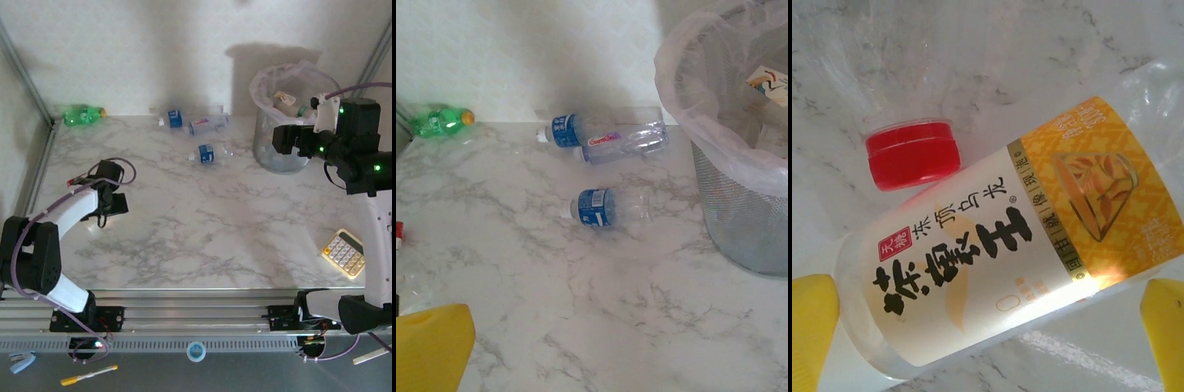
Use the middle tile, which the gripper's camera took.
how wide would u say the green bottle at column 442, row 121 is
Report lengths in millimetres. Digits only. 64
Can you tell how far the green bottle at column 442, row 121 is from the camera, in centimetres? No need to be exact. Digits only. 76
